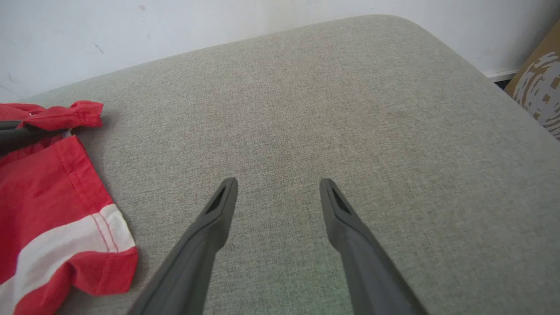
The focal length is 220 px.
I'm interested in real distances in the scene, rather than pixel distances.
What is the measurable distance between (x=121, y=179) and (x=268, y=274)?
150 millimetres

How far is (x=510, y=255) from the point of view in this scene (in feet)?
0.41

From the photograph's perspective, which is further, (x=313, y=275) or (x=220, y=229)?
(x=313, y=275)

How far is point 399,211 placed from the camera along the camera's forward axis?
0.15 m

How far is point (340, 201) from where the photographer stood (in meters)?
0.10

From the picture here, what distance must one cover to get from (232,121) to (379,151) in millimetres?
137

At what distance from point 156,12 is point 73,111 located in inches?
11.96

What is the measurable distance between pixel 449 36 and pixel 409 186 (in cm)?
57.3

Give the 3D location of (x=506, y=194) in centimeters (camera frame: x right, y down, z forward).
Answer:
(16.0, 1.5, 14.7)

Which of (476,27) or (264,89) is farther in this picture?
(476,27)

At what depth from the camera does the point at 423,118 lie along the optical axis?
7.65 inches

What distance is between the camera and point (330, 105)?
21.4 cm

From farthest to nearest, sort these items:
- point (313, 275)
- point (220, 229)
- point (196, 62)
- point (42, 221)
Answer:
point (196, 62)
point (42, 221)
point (313, 275)
point (220, 229)

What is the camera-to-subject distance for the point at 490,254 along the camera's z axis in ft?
0.42

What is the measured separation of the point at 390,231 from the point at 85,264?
196mm

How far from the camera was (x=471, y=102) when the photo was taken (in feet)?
0.66

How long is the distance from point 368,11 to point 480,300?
0.52m

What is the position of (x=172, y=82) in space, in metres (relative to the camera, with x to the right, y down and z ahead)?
(-0.139, -0.115, 0.271)

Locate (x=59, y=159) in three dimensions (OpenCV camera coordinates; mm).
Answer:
(-198, -13, 184)

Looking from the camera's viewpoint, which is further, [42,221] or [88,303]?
[42,221]

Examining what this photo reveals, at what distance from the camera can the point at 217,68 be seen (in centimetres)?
28.1

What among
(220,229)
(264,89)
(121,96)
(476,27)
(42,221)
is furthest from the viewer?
(476,27)

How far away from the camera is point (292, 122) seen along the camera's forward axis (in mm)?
204
